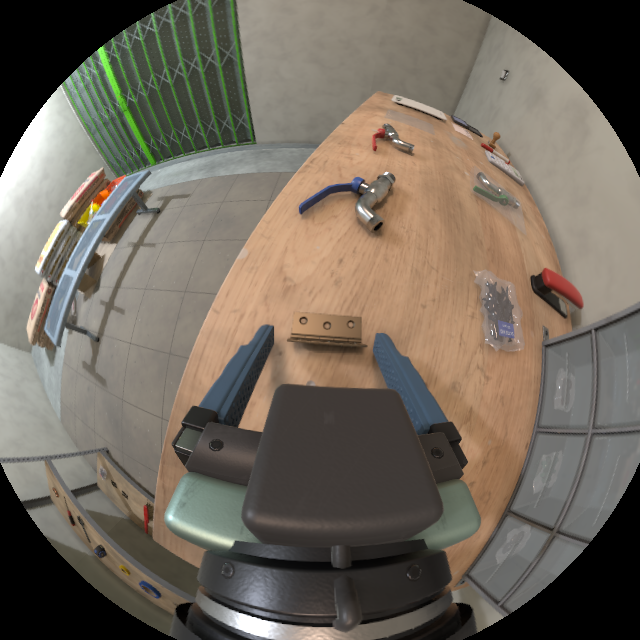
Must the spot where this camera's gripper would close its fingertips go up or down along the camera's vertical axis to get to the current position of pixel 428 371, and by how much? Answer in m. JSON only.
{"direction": "down", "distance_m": 0.036}

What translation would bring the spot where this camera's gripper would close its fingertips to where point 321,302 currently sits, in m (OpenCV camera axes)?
(-0.002, -0.032, 0.033)

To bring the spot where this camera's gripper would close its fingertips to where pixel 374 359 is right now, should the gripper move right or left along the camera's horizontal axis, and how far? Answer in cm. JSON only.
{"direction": "right", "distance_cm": 4.6}

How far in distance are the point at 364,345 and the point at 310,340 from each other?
0.142ft

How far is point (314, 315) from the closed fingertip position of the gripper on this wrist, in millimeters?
34

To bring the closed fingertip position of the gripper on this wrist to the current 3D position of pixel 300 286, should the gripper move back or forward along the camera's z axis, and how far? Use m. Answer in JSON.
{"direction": "forward", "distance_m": 0.038}

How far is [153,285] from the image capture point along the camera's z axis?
114.9 cm

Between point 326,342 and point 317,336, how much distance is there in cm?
2.3

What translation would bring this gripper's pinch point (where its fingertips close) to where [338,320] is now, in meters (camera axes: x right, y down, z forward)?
(0.013, -0.014, 0.027)

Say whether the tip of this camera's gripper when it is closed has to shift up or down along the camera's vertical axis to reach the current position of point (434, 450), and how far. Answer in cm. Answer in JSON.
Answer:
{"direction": "down", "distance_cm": 2.6}

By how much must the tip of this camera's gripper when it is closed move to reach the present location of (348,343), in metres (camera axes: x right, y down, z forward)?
(0.019, 0.004, -0.001)

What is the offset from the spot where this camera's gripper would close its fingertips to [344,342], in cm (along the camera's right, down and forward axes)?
(1.7, 0.4, 0.8)

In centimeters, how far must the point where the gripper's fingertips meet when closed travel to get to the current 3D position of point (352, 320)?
4.0

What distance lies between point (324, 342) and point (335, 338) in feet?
0.078

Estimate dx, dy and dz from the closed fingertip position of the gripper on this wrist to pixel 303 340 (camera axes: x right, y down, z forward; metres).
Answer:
(-0.017, 0.001, -0.004)

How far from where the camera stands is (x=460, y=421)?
0.169 metres

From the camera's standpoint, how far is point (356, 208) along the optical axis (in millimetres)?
221

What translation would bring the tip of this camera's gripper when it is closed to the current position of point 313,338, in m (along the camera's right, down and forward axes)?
(-0.009, 0.001, 0.017)

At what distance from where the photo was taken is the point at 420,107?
0.434 m

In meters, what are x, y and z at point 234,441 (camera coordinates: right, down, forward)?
(-0.025, 0.036, 0.052)
